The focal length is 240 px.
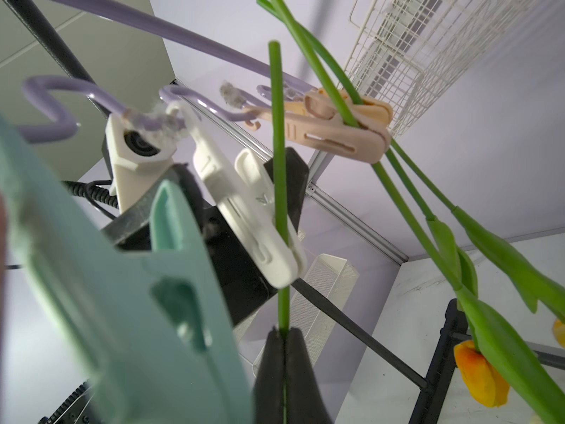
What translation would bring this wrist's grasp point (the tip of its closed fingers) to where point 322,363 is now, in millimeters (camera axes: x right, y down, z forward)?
(110, 341, 569)

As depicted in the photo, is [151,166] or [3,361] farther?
[3,361]

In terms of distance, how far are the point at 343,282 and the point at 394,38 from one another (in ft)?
1.516

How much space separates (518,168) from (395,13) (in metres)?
0.291

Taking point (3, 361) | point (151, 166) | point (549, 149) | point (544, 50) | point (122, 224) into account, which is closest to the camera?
point (122, 224)

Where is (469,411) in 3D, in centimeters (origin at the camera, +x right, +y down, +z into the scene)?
(26.6, 26.5, 34.4)

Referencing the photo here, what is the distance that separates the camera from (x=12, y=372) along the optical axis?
0.553 m

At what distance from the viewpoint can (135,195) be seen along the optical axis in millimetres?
148

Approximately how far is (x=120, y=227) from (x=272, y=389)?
74 mm

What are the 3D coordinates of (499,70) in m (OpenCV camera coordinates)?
(0.276, -0.168, 0.297)

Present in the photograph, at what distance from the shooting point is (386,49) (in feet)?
1.063

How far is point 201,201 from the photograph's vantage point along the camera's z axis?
7.5cm

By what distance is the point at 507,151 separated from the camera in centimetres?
36.0

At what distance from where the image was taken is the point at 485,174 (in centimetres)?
40.8

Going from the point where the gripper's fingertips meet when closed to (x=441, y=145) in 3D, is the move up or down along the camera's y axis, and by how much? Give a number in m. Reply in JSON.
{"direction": "up", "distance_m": 0.159}

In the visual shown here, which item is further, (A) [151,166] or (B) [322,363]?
(B) [322,363]

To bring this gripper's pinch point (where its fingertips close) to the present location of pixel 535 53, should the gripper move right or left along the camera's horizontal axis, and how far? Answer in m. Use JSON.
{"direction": "right", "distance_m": 0.290}

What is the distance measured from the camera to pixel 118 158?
0.140 m

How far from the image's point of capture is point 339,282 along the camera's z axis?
574 millimetres

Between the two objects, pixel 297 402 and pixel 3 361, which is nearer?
pixel 297 402

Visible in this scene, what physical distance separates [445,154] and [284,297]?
0.461 meters

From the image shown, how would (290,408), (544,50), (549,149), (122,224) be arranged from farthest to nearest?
(549,149) → (544,50) → (122,224) → (290,408)

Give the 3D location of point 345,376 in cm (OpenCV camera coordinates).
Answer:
(17.5, 42.2, 66.5)

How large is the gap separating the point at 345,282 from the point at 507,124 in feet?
1.334

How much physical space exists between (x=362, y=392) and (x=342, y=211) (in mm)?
446

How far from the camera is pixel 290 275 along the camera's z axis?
0.295ft

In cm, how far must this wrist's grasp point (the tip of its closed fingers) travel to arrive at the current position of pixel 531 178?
48.0
